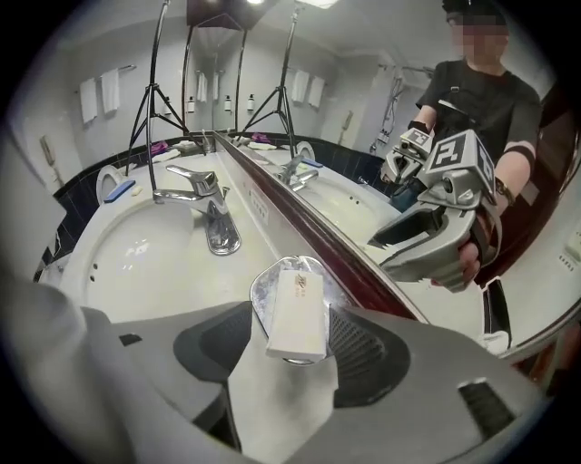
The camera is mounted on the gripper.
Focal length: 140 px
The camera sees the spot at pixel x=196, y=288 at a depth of 19.1 cm.
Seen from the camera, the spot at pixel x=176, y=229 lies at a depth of 27.2 cm.
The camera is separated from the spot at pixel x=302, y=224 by 16.4 cm.
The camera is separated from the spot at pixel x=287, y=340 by 7.9 cm.
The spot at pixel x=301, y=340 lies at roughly 7.9 cm from the camera.
